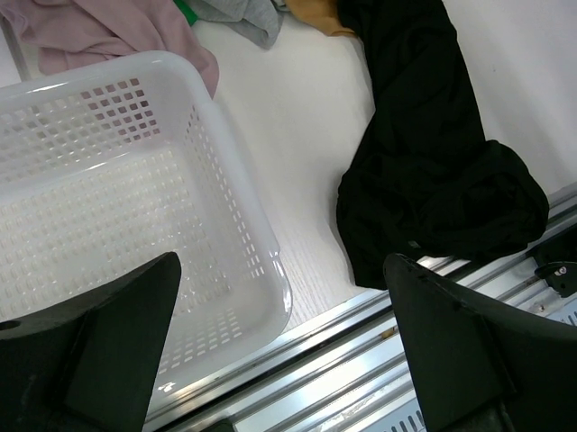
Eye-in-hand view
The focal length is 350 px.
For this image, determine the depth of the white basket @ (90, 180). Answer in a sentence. The depth is 0.366m.
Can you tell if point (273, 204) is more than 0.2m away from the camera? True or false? True.
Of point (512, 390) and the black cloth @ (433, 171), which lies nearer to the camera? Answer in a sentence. The closer one is point (512, 390).
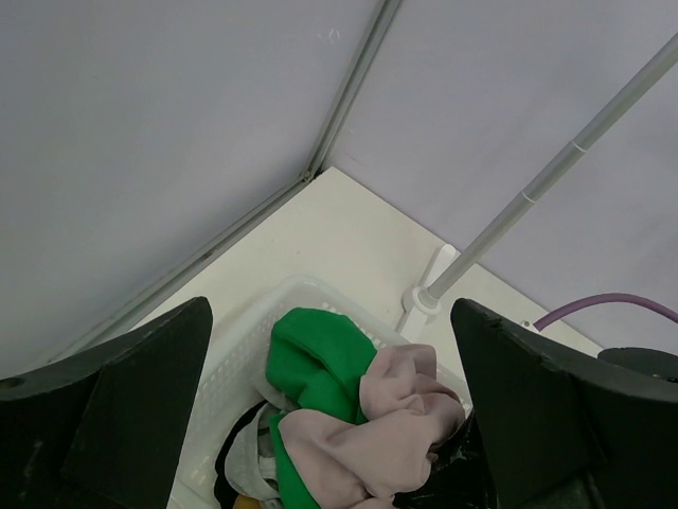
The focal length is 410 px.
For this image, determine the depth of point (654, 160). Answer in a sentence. The depth is 0.634m.
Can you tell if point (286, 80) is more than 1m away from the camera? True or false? False.
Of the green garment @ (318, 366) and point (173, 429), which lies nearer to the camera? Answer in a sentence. The closer one is point (173, 429).
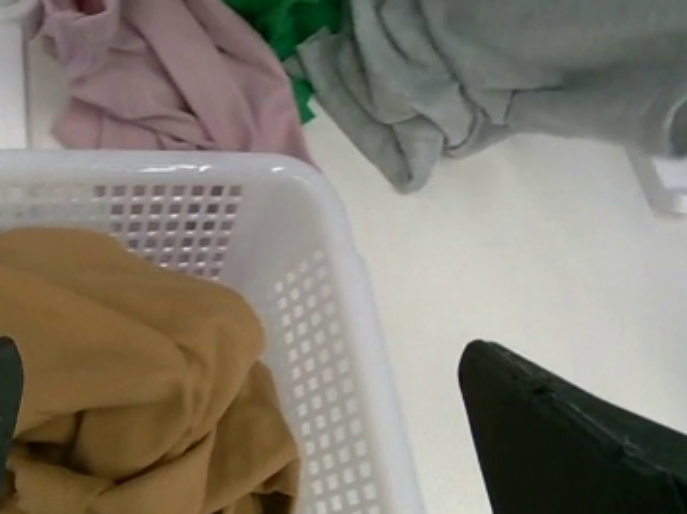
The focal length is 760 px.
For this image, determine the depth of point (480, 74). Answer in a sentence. The depth is 0.511m.
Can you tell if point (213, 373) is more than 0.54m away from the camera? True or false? False.
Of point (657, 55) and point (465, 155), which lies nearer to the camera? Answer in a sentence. The closer one is point (657, 55).
